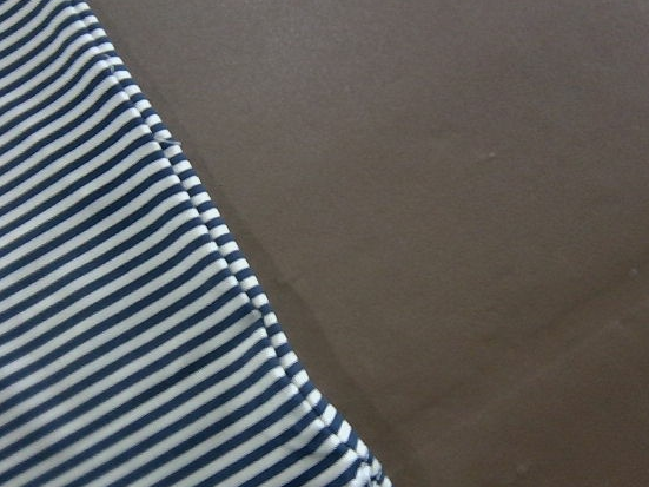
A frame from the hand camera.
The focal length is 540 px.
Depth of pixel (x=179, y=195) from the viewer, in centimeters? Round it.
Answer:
17cm
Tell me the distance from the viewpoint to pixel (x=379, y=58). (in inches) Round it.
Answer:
7in
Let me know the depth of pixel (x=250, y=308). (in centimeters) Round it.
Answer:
16cm
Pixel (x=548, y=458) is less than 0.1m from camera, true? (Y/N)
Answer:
N
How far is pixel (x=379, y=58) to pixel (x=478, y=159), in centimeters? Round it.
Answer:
5cm
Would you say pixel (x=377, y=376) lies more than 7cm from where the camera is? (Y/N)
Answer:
Y
